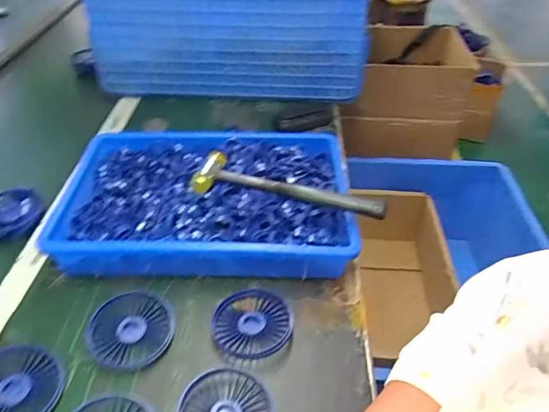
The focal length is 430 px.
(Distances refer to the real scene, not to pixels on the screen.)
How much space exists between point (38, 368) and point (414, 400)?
35.3cm

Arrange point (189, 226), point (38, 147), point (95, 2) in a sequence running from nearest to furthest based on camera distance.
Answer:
point (189, 226) → point (95, 2) → point (38, 147)

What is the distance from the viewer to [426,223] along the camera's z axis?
1.011m

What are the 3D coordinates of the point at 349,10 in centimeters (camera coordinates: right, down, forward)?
(12.6, -33.1, 73.1)

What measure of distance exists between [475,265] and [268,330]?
2.775ft

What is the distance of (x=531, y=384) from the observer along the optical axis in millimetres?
251

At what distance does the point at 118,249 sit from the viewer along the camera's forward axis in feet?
1.555

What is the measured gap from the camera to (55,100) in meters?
1.339

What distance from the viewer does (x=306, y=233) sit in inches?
19.80

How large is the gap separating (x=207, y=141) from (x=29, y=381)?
1.238 feet

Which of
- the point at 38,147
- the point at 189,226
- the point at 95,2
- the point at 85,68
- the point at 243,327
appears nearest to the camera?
the point at 243,327

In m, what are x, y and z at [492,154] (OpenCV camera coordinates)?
(1.096, -0.259, 2.185)

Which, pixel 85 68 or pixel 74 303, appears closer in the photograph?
pixel 74 303

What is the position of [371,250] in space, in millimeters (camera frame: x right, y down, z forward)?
(229, 106, 1017)

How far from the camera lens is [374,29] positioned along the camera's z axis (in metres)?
1.154

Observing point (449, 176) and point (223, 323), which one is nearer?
point (223, 323)

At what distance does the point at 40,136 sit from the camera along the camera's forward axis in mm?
1350

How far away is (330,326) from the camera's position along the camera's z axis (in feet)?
1.573

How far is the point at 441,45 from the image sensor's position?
3.858 feet

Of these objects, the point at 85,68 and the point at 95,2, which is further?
the point at 85,68

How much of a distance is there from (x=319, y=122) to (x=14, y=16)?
1.087 meters

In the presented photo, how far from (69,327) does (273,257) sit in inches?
9.41

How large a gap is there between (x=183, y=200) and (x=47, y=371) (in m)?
0.238
